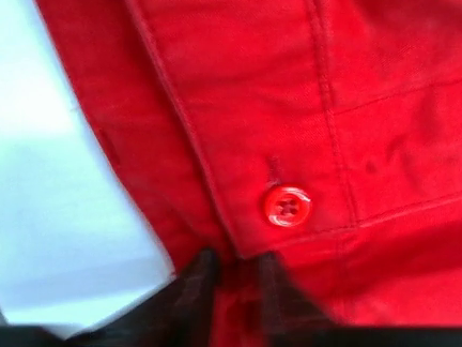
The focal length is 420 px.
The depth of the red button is 0.13 m.
